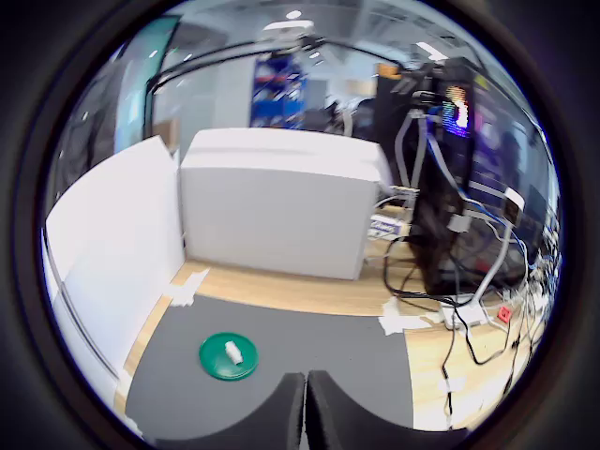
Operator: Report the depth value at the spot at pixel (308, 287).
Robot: 18.2 inches.
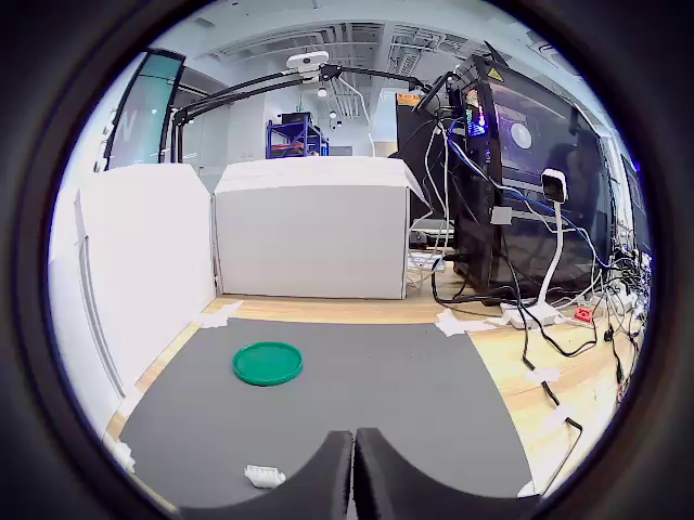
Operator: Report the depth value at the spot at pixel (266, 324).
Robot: 17.0 inches.
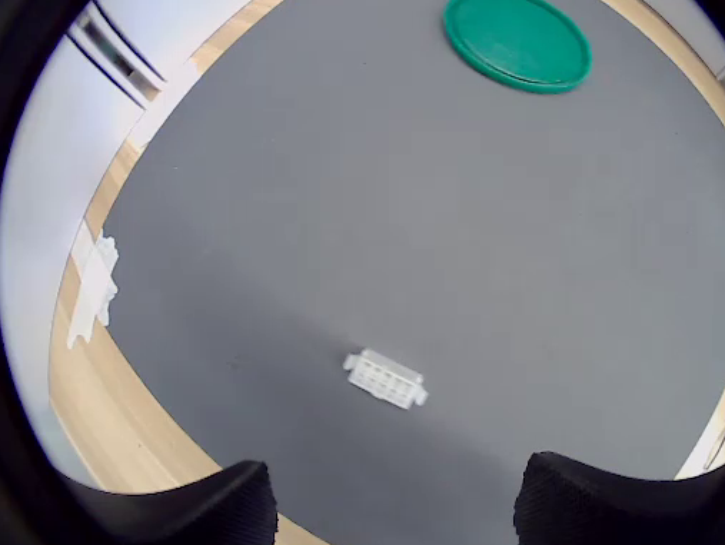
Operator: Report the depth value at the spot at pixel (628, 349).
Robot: 5.6 inches.
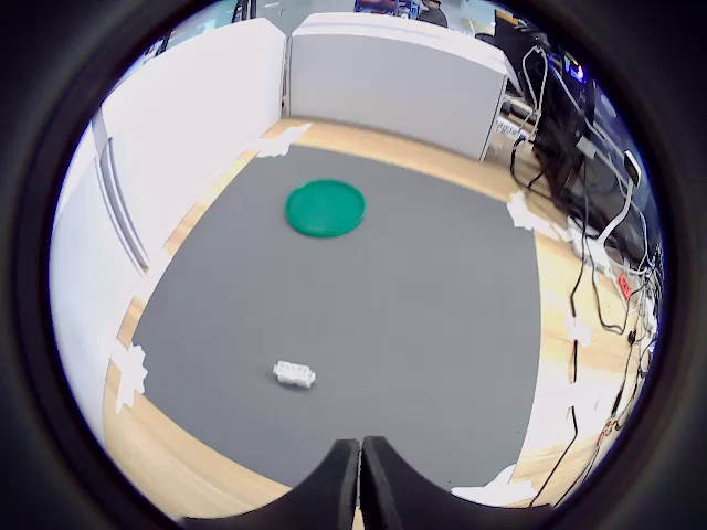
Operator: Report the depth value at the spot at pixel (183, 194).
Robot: 11.9 inches.
